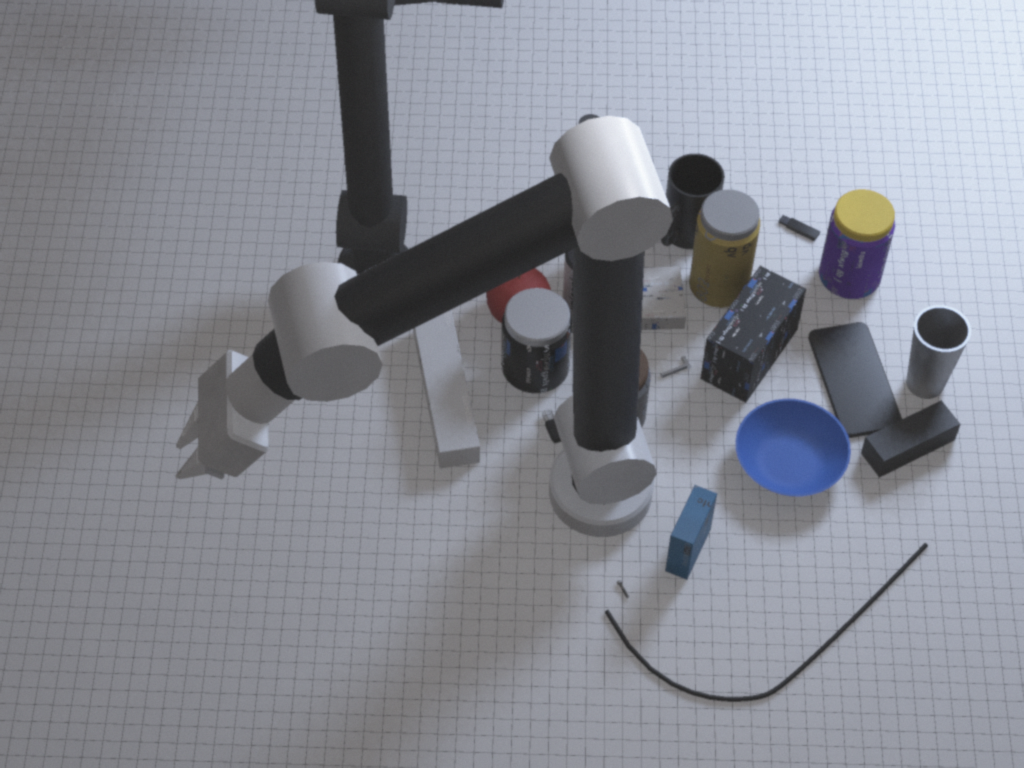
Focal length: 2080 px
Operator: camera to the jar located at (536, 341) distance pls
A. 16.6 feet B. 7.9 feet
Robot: B
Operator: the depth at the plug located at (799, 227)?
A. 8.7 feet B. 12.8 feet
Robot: A
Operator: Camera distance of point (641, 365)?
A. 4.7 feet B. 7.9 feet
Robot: B
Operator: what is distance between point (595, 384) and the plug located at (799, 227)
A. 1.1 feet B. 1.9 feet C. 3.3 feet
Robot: B
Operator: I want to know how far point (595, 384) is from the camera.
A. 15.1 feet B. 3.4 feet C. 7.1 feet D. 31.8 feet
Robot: C
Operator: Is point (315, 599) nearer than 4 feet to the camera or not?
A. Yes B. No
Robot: B
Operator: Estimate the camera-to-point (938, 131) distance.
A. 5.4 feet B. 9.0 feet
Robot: B
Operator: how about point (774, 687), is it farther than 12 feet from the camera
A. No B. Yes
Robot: A
